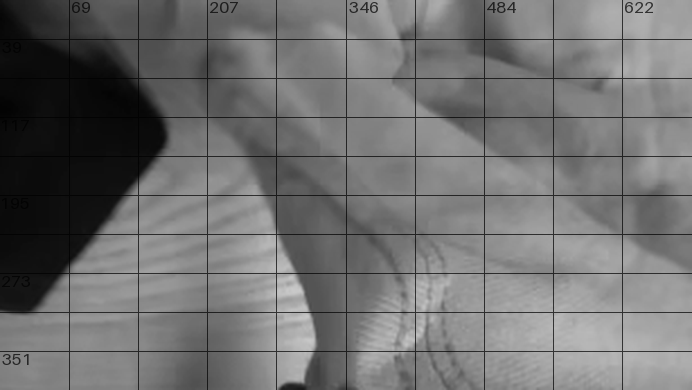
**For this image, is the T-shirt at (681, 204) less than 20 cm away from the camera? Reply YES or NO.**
NO.

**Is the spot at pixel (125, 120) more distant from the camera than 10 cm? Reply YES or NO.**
YES.

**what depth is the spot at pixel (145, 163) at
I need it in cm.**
31.0 cm.

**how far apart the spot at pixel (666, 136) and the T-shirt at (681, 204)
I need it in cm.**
2.9 cm.

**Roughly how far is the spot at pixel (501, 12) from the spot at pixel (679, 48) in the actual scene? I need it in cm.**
7.8 cm.

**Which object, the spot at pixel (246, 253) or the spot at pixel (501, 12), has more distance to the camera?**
The spot at pixel (246, 253).

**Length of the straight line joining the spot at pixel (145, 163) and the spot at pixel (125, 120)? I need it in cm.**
2.3 cm.

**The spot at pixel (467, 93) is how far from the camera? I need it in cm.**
29.8 cm.

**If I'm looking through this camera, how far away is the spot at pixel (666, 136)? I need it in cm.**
30.8 cm.

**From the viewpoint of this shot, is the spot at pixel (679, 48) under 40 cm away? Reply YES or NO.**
YES.

